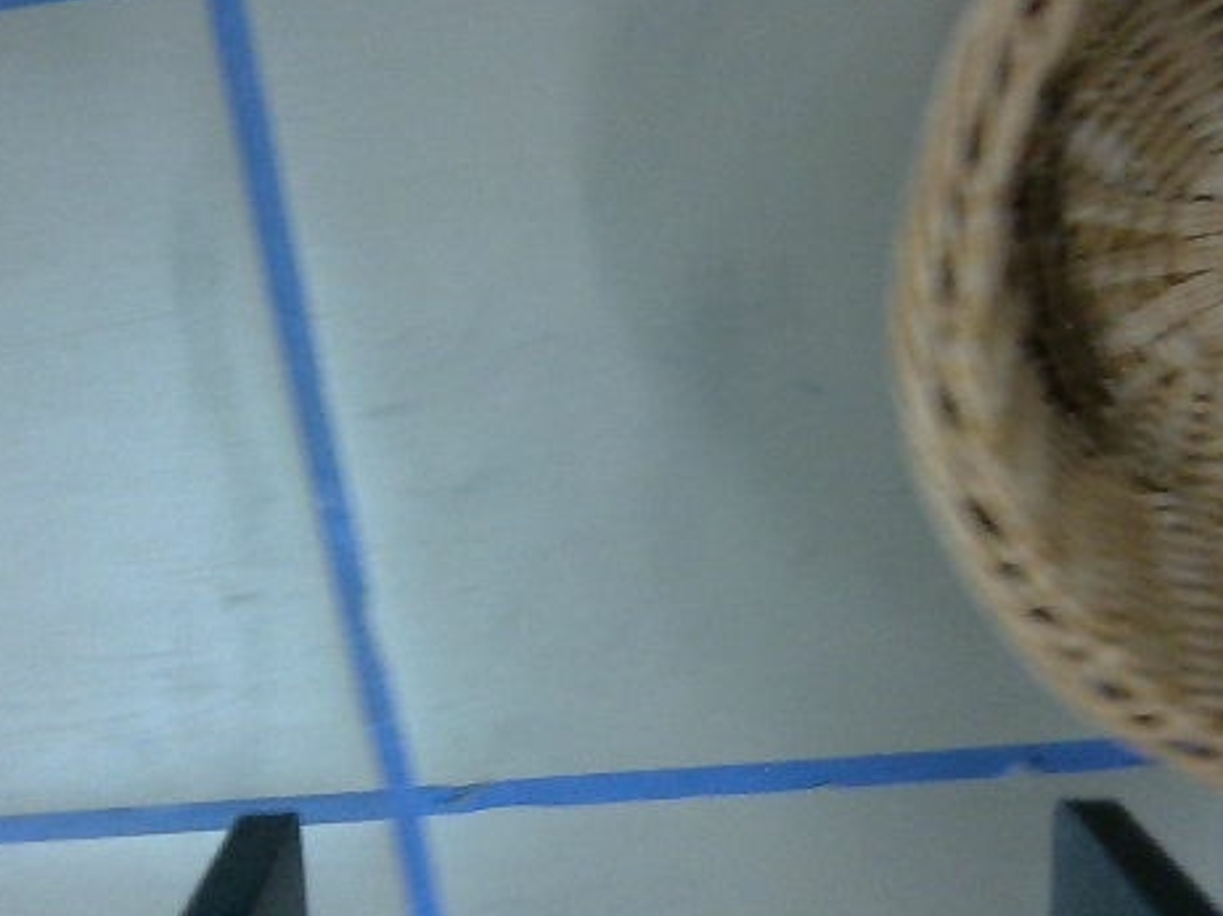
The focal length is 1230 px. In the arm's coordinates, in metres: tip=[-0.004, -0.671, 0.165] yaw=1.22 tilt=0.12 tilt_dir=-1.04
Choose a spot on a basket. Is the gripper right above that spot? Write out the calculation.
Basket: at (1160, 297)
Going straight down, the gripper lands at: (672, 482)
Offset right in the picture ≈ 0.115 m
Offset up in the picture ≈ 0.049 m
Picture right, in the arm's axes = (cos(yaw), sin(yaw)) = (cos(1.22), sin(1.22)) = (0.344, 0.939)
Picture up, in the arm's axes = (-sin(yaw), cos(yaw)) = (-0.939, 0.344)
Move = offset right × picture right + offset up × picture up = 0.115 × (0.344, 0.939) + 0.049 × (-0.939, 0.344) = (-0.006, 0.125) m
New position = tip + move = (-0.004, -0.671) + (-0.006, 0.125) = (-0.010, -0.546) m
Length of the move = √((-0.006)² + 0.125²) = 0.125 m
Lined up (within 0.02 m)? 0.125 ≥ 0.02, so no
